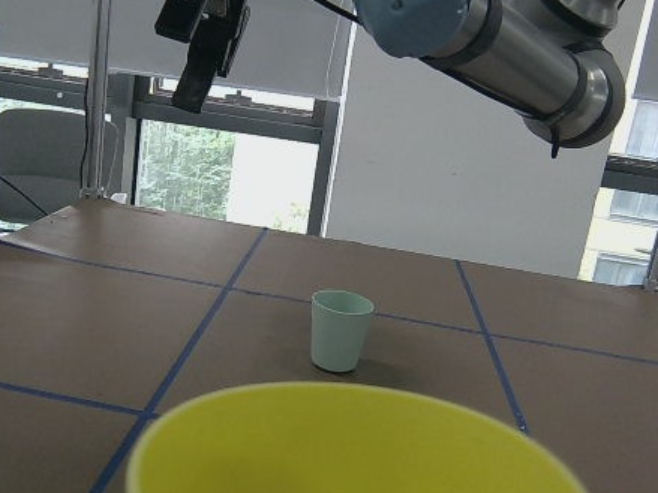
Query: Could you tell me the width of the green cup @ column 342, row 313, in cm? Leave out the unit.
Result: 6.5
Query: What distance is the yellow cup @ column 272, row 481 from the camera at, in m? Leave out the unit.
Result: 0.143
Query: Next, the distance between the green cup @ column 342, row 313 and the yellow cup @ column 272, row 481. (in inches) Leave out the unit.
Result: 26.9
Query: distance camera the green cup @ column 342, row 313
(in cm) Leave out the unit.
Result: 81.8
